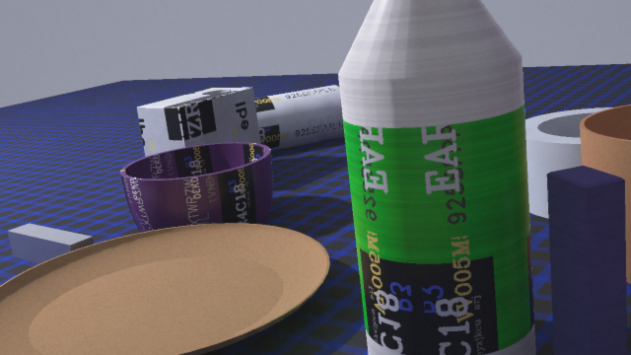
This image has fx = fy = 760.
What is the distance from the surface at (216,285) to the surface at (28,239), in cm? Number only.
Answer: 15.9
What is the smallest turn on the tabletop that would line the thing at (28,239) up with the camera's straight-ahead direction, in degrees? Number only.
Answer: 49
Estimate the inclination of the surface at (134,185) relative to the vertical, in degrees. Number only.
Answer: 1
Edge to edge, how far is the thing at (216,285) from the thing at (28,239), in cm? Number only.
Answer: 0.6
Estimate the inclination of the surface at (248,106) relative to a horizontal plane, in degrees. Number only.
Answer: 90
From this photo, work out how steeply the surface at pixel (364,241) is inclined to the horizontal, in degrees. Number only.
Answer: 90
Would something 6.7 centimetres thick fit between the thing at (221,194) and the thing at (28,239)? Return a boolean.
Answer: False
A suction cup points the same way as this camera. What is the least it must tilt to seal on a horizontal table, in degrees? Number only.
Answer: 76
